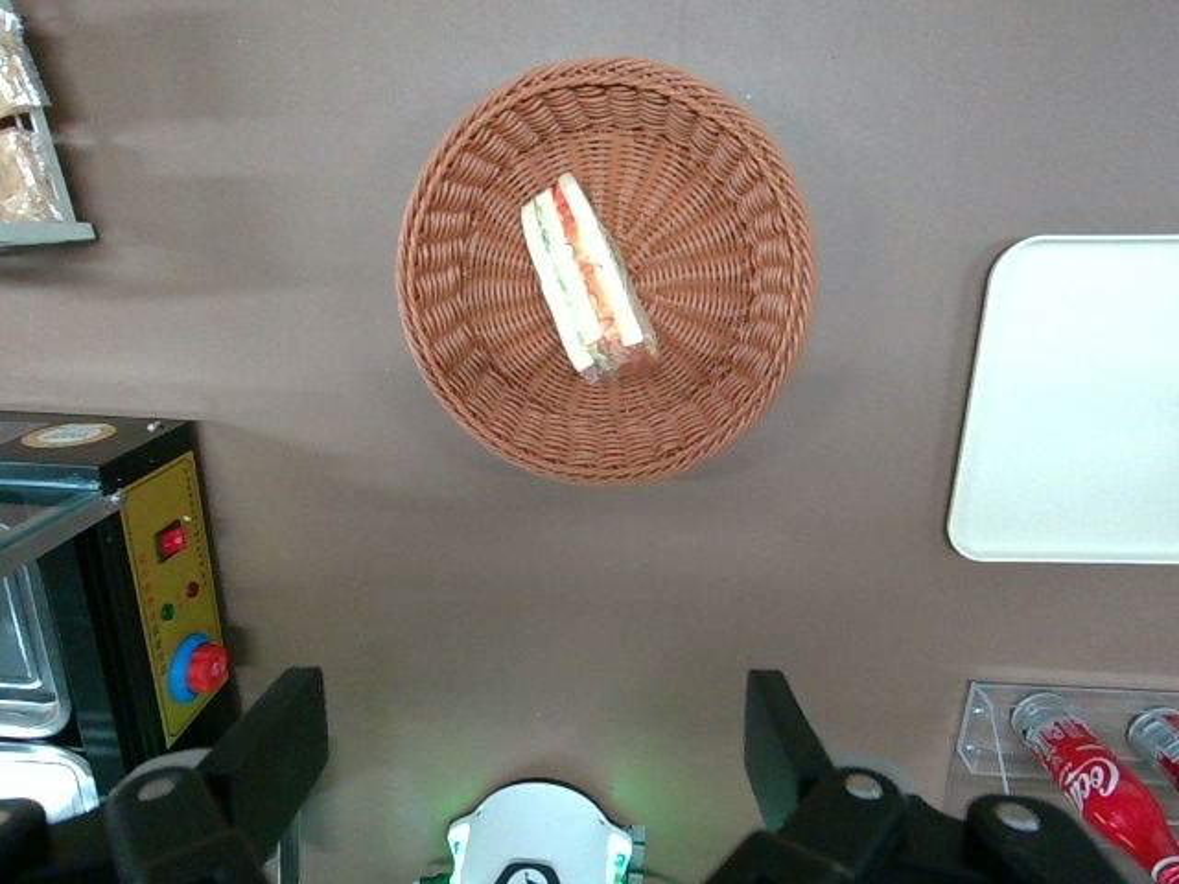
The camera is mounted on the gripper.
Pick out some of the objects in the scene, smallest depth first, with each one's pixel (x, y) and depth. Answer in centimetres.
1. plastic-wrapped bread: [603, 328], 44.2 cm
2. gray rack: [34, 122], 51.7 cm
3. brown wicker basket: [706, 214], 52.0 cm
4. red soda bottle: [1102, 789], 54.2 cm
5. white tray: [1069, 452], 57.6 cm
6. clear plastic bin: [988, 757], 66.9 cm

